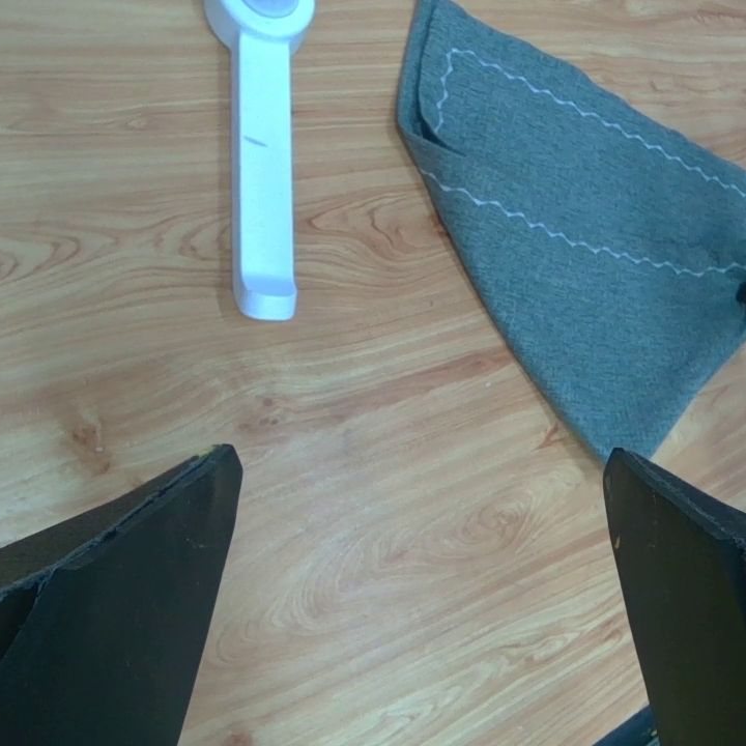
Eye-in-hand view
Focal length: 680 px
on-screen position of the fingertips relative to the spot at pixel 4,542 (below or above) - above
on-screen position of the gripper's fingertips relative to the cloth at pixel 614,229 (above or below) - below
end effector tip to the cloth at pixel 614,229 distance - 411mm
